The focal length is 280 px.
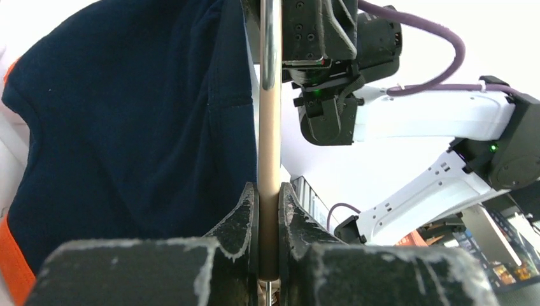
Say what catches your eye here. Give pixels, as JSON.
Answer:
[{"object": "navy underwear", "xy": [127, 127]}, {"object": "hanger", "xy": [270, 146]}]

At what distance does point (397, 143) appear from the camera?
2.374ft

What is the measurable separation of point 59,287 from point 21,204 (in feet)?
0.748

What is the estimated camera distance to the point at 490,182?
36.3cm

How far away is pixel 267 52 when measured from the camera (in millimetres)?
121

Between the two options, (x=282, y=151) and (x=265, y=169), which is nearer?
(x=265, y=169)

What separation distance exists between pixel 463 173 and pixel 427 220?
0.300 ft

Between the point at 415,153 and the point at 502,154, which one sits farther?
the point at 415,153

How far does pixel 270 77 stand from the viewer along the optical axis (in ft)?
0.397

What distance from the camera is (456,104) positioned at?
12.66 inches

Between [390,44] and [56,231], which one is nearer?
[56,231]

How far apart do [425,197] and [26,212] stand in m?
0.459

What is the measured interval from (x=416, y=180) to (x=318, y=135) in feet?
0.730

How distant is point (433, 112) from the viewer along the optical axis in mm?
327

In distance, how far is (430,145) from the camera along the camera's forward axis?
71.0cm

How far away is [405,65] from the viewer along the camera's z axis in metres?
0.624

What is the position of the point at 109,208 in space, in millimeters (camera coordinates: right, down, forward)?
(-126, 42, 209)

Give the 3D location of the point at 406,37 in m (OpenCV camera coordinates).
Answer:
(0.291, -0.257, 0.601)
